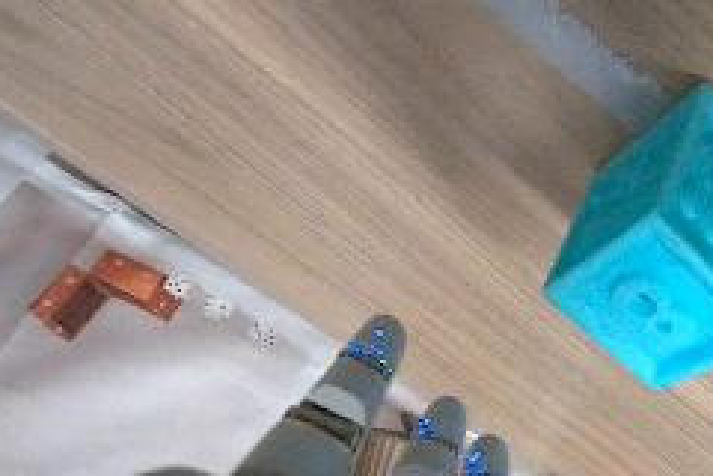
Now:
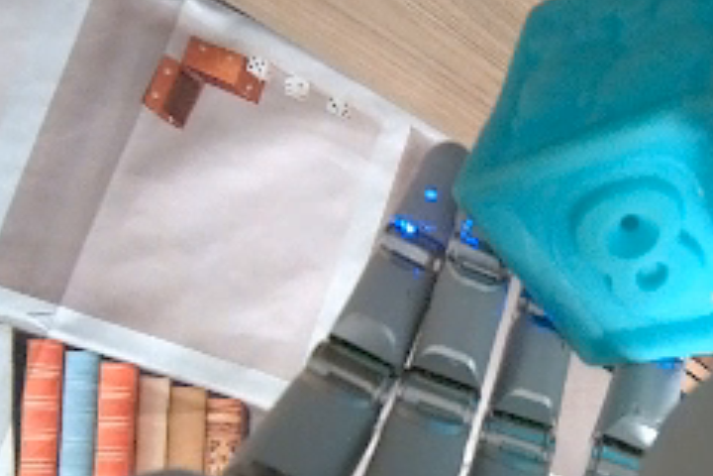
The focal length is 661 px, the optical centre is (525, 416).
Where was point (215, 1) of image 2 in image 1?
[143, 218]
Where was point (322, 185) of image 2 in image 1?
[225, 413]
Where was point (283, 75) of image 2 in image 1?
[205, 296]
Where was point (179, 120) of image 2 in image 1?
[70, 331]
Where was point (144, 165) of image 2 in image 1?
[11, 376]
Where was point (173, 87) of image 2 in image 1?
[72, 297]
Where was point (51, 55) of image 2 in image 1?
out of view
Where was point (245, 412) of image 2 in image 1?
out of view
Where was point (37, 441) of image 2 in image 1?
out of view
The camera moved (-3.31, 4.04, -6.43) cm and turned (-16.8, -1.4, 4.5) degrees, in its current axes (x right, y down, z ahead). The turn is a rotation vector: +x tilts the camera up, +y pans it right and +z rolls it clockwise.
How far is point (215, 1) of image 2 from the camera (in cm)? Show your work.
In image 1: (143, 218)
Lens distortion: small, but non-square pixels can throw off triangulation
Estimated depth ≈ 41.1 cm
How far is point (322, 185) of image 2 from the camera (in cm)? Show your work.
In image 1: (225, 413)
Lens distortion: small, but non-square pixels can throw off triangulation
Estimated depth ≈ 42.9 cm
